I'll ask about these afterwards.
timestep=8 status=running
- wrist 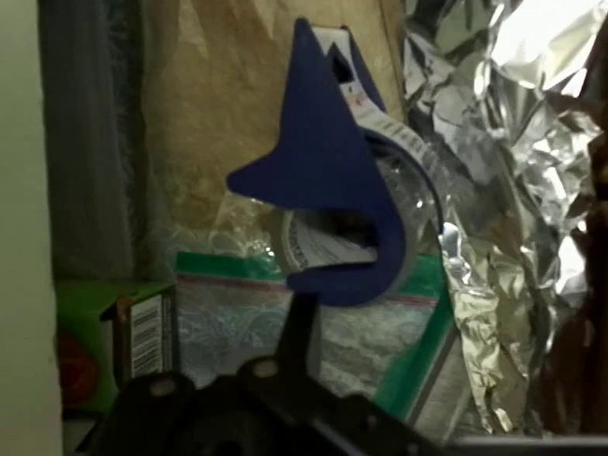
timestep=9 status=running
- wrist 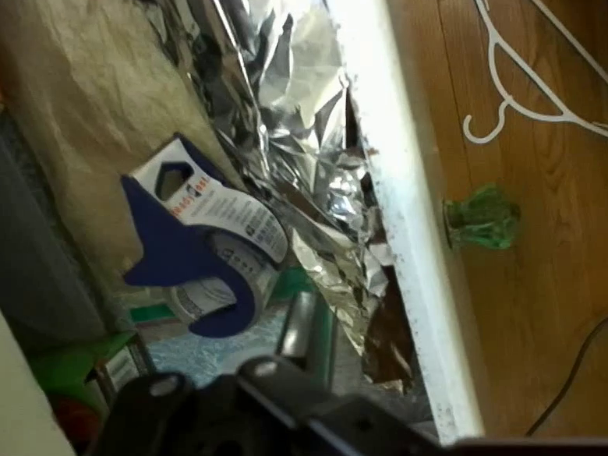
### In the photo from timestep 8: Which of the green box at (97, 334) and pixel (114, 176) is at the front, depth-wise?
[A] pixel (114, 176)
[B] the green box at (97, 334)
[B] the green box at (97, 334)

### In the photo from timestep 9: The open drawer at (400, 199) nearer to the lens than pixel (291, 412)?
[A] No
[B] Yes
[A] No

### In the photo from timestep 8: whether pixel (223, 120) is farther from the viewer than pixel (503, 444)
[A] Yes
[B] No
[A] Yes

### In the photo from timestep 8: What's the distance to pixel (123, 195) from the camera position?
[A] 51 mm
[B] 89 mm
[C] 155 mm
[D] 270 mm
[D] 270 mm

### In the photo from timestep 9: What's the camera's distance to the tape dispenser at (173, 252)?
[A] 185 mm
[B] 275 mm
[B] 275 mm

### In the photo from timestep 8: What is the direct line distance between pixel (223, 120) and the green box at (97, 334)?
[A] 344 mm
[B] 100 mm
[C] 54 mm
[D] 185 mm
[B] 100 mm

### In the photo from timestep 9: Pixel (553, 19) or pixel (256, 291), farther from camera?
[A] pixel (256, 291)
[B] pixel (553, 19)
[B] pixel (553, 19)

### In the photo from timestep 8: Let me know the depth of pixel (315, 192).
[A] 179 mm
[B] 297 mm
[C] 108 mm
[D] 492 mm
[A] 179 mm

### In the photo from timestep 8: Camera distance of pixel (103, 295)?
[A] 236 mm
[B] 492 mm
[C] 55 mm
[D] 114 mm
[A] 236 mm

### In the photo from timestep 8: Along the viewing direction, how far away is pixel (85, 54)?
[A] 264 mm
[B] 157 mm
[A] 264 mm

